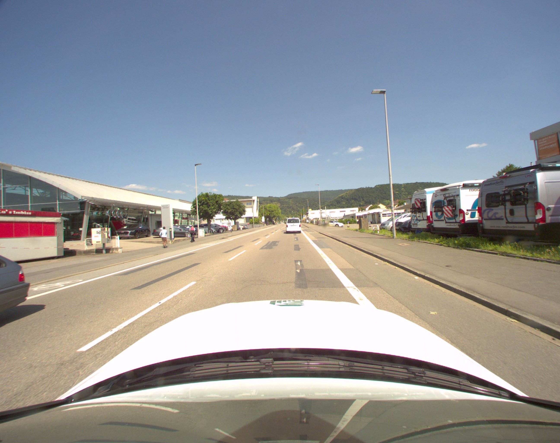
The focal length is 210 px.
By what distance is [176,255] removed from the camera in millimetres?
12024

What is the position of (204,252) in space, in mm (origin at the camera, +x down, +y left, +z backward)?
(1887, 4718, -12478)

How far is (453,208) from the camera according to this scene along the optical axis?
30.2 ft

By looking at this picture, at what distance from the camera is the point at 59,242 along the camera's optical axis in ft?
42.0

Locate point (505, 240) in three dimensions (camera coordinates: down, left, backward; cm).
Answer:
(74, -819, -776)

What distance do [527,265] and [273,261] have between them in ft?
23.0

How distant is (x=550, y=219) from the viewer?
6.01 meters

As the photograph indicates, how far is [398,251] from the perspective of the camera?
8723 mm

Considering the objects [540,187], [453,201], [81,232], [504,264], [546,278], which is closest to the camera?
[546,278]

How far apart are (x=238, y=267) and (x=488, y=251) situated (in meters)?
8.21

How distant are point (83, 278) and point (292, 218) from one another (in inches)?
792

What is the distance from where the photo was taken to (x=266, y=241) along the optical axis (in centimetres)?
1674

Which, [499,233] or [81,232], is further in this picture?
[81,232]

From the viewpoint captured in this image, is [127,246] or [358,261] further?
[127,246]

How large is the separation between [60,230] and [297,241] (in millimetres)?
15124

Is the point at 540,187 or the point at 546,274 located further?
the point at 540,187

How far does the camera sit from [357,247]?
10.9 meters

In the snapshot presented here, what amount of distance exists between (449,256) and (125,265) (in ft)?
44.0

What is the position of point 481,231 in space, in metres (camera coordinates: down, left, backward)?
(0.40, -7.48, -7.92)

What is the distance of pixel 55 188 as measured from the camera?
2025 cm

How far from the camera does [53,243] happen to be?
1248 centimetres

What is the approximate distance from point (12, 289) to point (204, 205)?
2704 centimetres

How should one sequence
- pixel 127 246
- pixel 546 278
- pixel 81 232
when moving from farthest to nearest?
pixel 81 232
pixel 127 246
pixel 546 278
